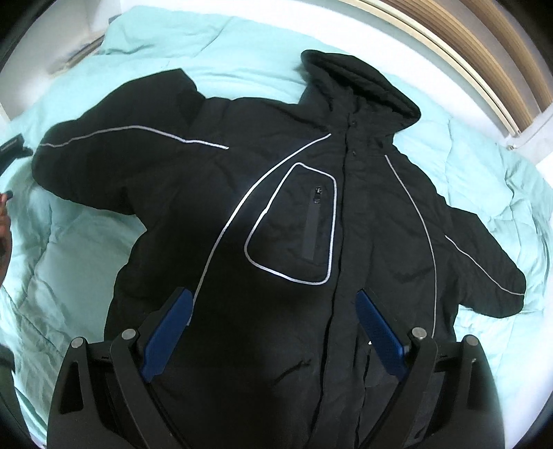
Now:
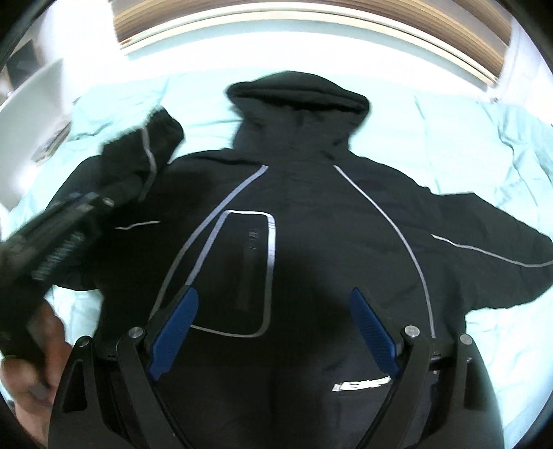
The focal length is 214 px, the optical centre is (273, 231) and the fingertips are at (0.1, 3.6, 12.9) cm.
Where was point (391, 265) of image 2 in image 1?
[416, 247]
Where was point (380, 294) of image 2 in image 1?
[407, 267]
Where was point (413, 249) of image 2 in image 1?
[431, 241]
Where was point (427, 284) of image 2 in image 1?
[436, 271]
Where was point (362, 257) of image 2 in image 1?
[399, 235]
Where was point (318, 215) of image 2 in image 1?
[369, 190]
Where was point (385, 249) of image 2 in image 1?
[413, 233]
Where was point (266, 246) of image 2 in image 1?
[331, 204]
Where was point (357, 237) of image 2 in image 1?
[396, 218]
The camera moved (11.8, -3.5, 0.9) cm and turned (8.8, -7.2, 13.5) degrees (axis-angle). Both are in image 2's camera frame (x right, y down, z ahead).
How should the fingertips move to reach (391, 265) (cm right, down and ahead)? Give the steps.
Match in image 1: (416, 247)
Lens distortion: too large to triangulate
Estimated depth ~ 25.0 cm
Right of the camera ~ 15.5 cm
Down from the camera ~ 4.5 cm
Offset = (right, down, depth) - fingertips = (15.5, 4.5, 25.0) - (0.1, 3.6, 12.9) = (15.4, 0.9, 12.1) cm
Between the fingers? no
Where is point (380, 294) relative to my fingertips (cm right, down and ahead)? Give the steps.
Match in image 1: (407, 267)
Lens distortion: too large to triangulate
Estimated depth ~ 23.4 cm
Right of the camera ~ 13.3 cm
Down from the camera ~ 7.8 cm
Offset = (right, down, depth) - fingertips = (13.3, 7.8, 23.4) - (0.1, 3.6, 12.9) = (13.2, 4.2, 10.5) cm
Between the fingers? no
